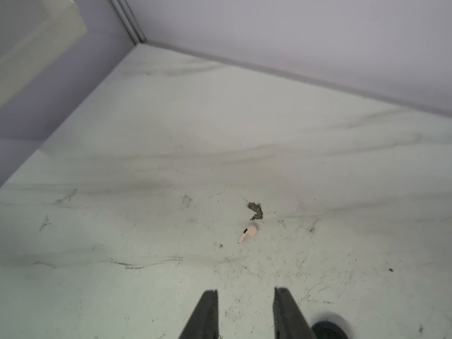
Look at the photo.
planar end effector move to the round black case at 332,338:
right 0.10 meters, down 0.19 meters
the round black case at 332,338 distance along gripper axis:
0.09 meters
